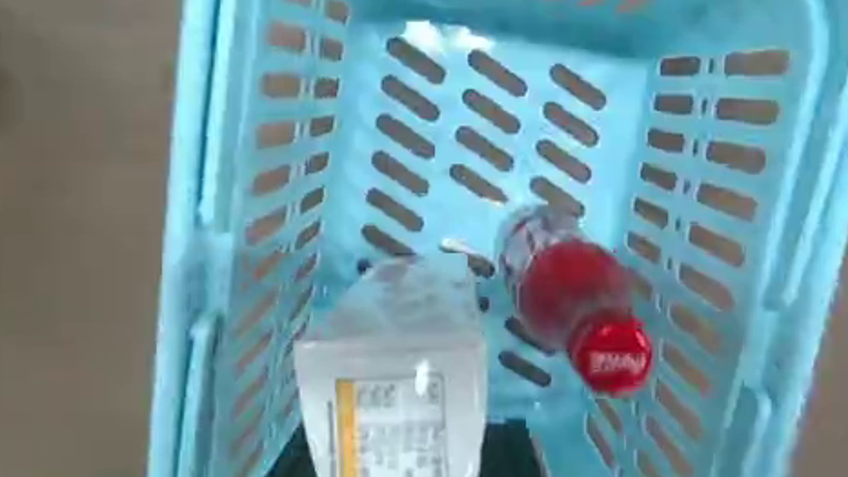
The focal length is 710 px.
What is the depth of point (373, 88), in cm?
40.3
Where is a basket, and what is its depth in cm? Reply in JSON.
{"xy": [463, 15], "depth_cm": 39.0}
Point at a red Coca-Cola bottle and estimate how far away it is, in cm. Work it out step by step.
Position in the image: (568, 286)
Edges: (538, 339), (616, 261)
Size in the image = √((616 − 538)² + (339 − 261)²) = 110 px
Real size ≈ 4.7 cm
Depth = focal length × real size / size in the image = 710 × 4.7 / 110 = 30.3 cm
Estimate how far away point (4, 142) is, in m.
0.405
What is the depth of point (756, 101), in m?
0.281
